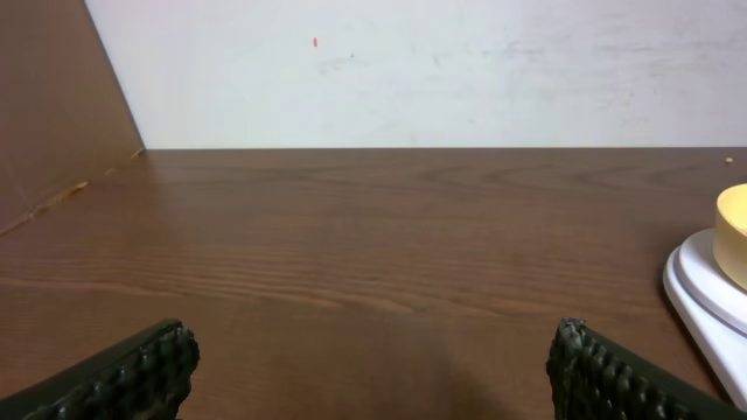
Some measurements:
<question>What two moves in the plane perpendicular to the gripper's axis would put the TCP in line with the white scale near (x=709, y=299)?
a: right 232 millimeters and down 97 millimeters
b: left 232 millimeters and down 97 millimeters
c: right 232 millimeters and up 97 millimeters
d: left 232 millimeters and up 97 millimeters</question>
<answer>a</answer>
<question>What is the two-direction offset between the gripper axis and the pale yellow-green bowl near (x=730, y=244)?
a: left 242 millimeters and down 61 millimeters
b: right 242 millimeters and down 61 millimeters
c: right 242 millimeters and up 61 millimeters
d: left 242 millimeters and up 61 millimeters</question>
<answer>b</answer>
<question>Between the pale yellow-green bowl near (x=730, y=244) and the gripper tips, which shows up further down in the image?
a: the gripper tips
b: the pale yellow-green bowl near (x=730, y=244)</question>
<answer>a</answer>
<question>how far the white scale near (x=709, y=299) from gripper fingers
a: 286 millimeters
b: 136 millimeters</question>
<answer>a</answer>
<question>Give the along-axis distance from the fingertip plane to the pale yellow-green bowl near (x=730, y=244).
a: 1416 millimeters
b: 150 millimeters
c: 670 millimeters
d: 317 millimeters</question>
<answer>b</answer>
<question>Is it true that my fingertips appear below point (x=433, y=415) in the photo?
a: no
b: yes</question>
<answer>a</answer>
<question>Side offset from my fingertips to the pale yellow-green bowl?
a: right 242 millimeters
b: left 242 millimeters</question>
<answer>a</answer>
